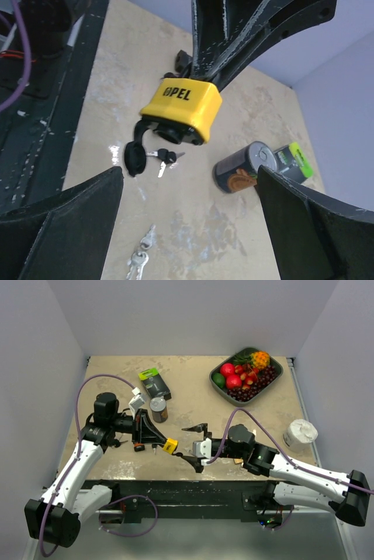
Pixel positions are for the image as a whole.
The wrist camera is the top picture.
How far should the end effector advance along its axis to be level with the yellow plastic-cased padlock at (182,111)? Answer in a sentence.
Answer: Ignoring sideways offset, the yellow plastic-cased padlock at (182,111) is ahead of the fingertips along the approach axis by 0.9 inches.
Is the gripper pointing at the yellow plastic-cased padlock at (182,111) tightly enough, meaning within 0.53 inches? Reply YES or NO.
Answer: NO
